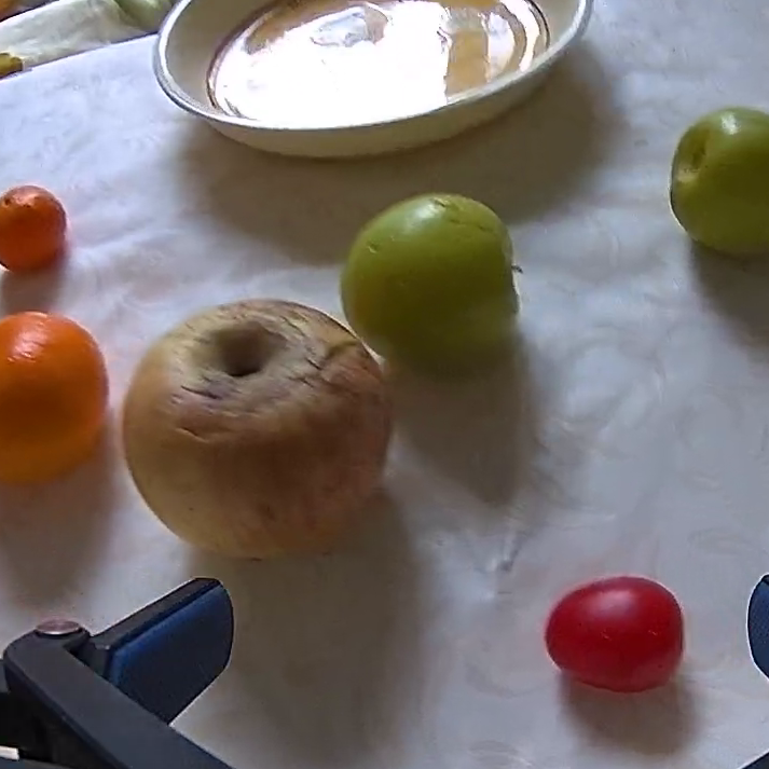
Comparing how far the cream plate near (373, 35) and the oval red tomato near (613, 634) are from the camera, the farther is the cream plate.
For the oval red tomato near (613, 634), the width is 1.3 inches.
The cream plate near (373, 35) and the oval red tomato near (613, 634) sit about 11.8 inches from each other.
